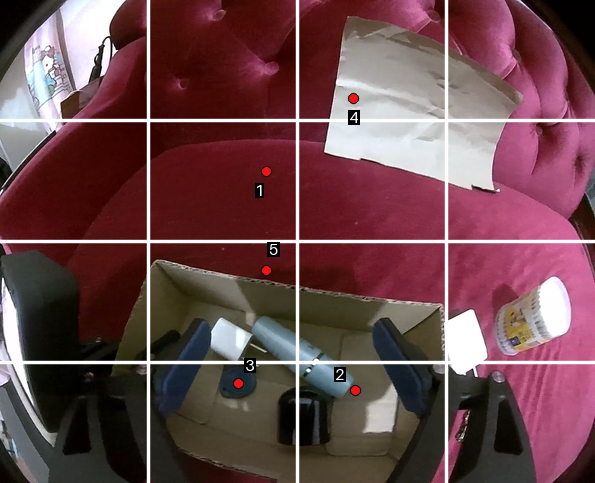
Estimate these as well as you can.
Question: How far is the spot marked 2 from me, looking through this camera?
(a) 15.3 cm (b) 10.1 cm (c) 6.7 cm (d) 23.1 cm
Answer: (a) 15.3 cm

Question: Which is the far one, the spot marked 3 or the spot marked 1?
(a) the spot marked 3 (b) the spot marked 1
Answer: (b) the spot marked 1

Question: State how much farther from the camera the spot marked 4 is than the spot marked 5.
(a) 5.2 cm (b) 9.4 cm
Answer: (a) 5.2 cm

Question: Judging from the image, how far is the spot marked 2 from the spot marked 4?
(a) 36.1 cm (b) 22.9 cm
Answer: (a) 36.1 cm

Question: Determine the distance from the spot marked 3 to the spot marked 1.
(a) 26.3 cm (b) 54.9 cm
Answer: (a) 26.3 cm

